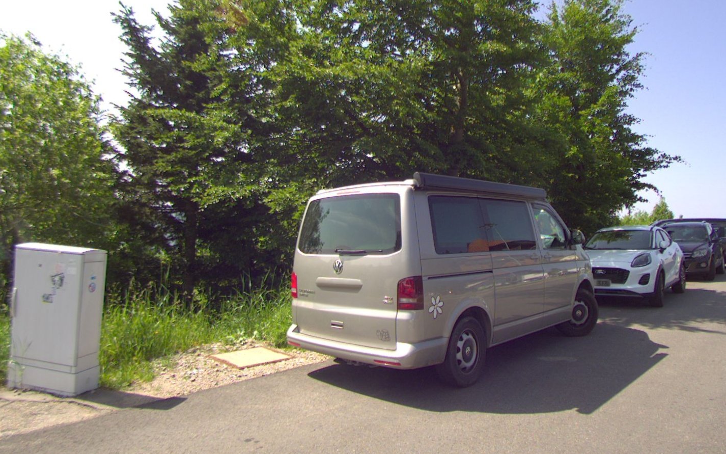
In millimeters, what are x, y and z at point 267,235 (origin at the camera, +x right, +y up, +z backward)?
(-1800, -156, -9542)

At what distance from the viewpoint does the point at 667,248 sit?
10.1 m

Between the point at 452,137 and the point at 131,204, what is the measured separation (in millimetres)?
7379

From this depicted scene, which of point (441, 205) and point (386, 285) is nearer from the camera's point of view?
point (386, 285)

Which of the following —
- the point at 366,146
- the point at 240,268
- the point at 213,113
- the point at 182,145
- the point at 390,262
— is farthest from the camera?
the point at 240,268

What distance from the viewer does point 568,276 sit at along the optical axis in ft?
21.6

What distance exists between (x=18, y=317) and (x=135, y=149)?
7.65 metres

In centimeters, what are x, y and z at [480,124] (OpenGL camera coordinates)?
(294, 246, -1249)

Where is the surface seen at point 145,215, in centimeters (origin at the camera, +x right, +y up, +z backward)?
(-468, 23, -1094)

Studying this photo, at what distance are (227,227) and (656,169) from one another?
47.7ft

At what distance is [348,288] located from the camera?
498 centimetres

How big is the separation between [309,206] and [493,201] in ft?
6.60

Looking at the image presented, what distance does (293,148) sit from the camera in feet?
43.6

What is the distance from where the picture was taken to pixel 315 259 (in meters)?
5.18

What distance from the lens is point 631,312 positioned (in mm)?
9001

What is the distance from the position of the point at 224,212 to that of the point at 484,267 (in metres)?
8.16

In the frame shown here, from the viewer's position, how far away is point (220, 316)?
13.2m

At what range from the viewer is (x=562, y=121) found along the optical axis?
15173 mm

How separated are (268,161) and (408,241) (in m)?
6.34

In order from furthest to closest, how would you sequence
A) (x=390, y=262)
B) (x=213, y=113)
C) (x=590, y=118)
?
(x=590, y=118)
(x=213, y=113)
(x=390, y=262)

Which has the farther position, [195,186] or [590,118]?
[590,118]

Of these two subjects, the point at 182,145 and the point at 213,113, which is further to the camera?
the point at 182,145

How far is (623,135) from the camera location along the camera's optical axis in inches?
657
